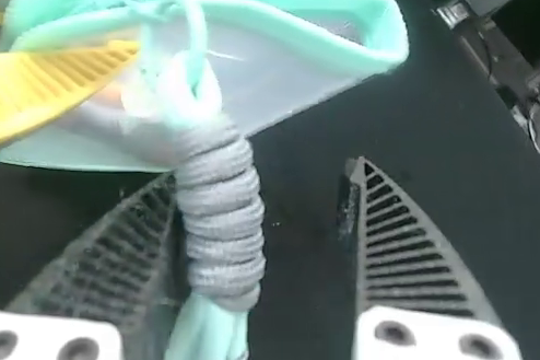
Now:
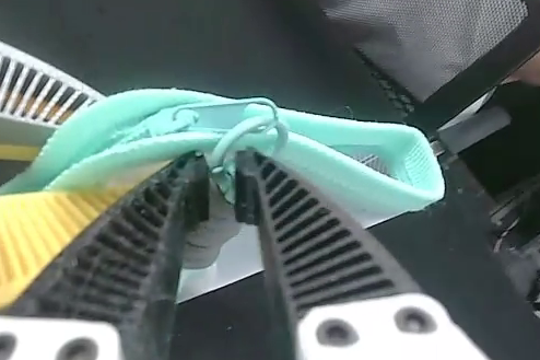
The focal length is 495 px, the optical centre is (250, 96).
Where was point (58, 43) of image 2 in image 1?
out of view
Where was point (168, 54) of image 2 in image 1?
out of view
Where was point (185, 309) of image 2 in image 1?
hidden
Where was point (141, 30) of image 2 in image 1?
out of view
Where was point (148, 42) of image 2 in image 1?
out of view
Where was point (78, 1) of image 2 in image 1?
out of view
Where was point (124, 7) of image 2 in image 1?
out of view
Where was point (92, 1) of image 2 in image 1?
out of view
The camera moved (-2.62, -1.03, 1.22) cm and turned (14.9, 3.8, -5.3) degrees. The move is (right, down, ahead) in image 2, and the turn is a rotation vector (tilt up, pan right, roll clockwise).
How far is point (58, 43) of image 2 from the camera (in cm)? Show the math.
In image 1: out of view, so can't triangulate
Estimated depth: about 39.1 cm
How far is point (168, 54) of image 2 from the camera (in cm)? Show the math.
In image 1: out of view, so can't triangulate
Estimated depth: about 43.6 cm
